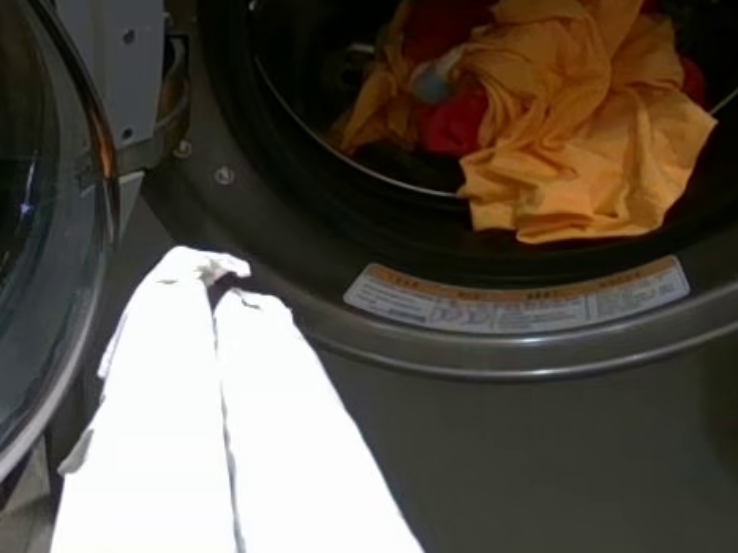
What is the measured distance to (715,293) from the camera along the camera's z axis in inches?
32.30

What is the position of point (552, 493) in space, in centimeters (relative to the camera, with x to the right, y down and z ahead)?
(14.9, 18.4, 92.3)

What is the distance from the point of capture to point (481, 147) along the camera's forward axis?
2.782 ft

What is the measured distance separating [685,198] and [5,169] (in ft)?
1.71

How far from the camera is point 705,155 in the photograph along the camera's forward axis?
2.739ft

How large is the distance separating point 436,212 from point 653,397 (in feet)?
0.71

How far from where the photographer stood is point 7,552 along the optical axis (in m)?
0.93

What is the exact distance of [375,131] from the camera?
3.018 ft

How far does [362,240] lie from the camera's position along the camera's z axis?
0.79 m

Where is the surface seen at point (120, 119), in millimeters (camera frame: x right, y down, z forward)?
(-141, -91, 583)

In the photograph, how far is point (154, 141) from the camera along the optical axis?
626mm

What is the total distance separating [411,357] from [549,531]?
0.836 ft

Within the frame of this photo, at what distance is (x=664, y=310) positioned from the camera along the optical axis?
824 millimetres

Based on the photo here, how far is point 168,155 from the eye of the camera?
0.70 meters

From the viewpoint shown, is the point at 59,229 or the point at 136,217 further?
the point at 136,217

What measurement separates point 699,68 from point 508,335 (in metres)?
0.25

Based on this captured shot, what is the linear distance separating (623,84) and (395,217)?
0.19 meters

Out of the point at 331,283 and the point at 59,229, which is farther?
the point at 331,283

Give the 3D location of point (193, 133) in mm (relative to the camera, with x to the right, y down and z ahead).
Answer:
(-120, -99, 704)

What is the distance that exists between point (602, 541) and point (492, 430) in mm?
192
